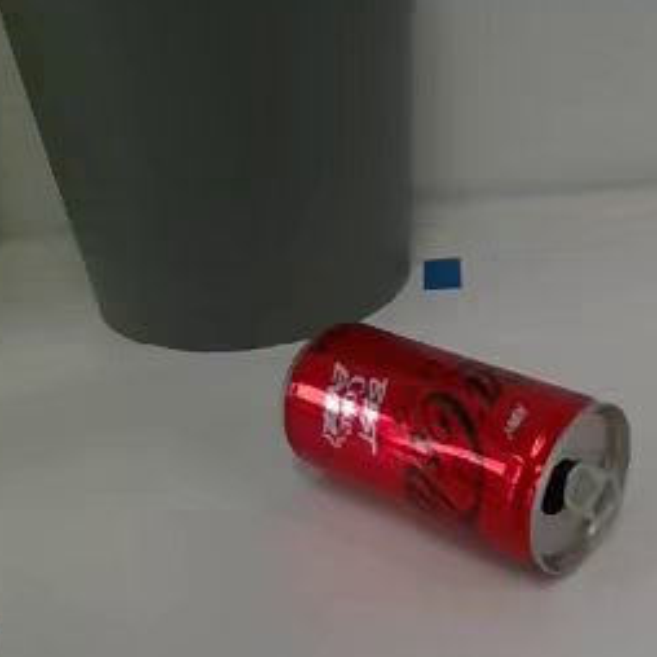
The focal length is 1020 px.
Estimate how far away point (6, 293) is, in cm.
53.5
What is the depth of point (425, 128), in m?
0.58
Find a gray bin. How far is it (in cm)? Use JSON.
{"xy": [208, 24], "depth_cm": 37.8}
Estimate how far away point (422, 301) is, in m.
0.48
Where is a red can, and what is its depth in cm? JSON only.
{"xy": [531, 474], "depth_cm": 28.1}
